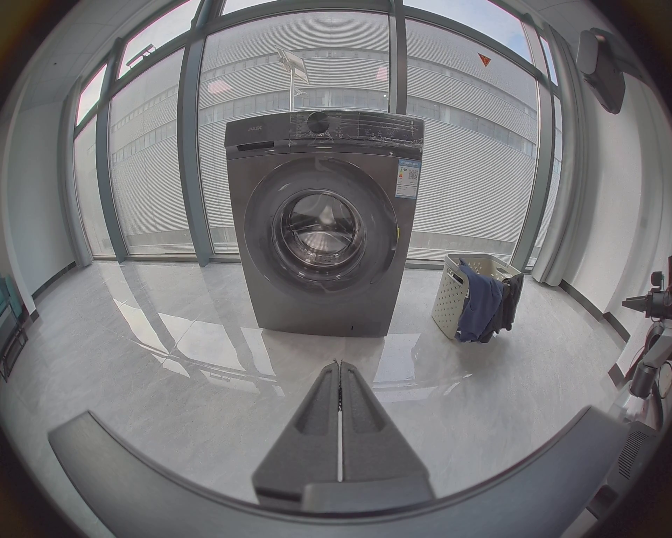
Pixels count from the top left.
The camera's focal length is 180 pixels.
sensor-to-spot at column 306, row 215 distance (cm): 56.4
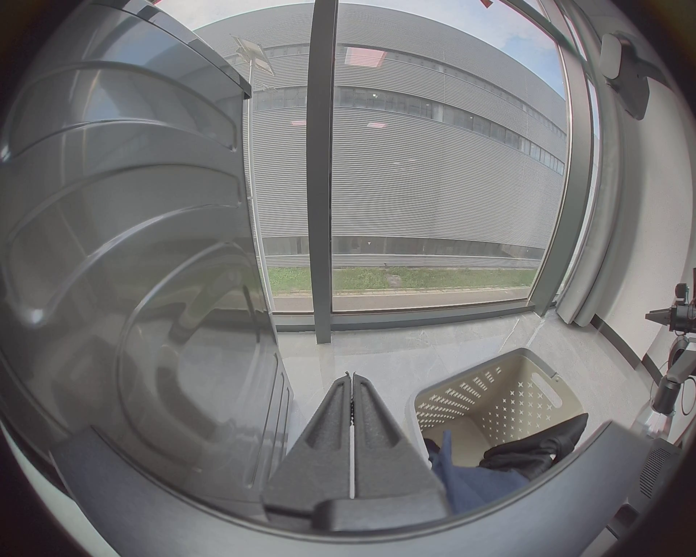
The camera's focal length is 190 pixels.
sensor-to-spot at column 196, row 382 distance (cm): 14.9
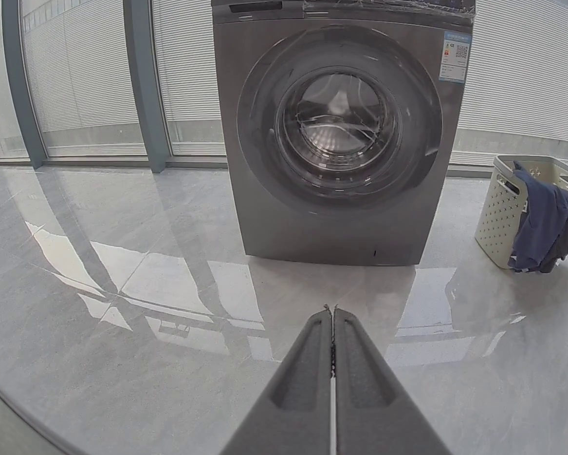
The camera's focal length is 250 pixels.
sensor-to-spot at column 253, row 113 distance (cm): 54.1
